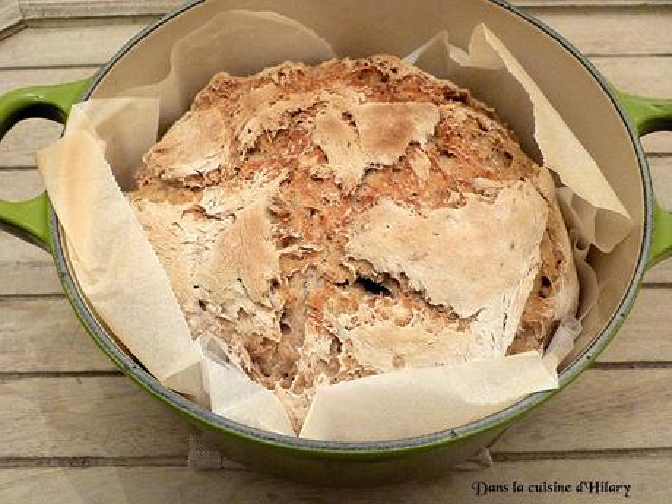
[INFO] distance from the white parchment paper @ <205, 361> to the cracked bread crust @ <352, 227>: 89 mm
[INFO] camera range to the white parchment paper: 537 mm
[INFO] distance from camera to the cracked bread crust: 570 mm
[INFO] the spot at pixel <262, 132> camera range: 600 mm
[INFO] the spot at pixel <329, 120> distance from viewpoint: 597 mm
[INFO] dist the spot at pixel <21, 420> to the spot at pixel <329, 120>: 206 mm
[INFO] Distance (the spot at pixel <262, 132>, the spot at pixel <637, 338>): 215 mm
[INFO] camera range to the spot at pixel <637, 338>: 654 mm
